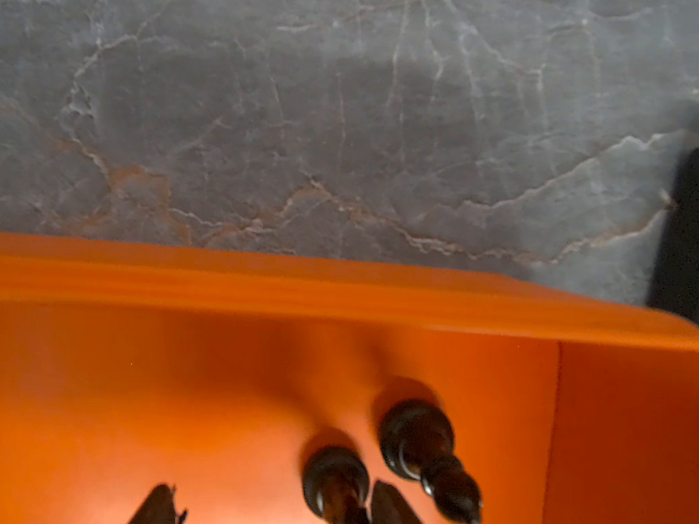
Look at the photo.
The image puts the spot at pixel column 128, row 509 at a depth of 5 inches.
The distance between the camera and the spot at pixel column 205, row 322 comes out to 5 inches.
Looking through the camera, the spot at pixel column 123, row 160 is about 4 inches away.
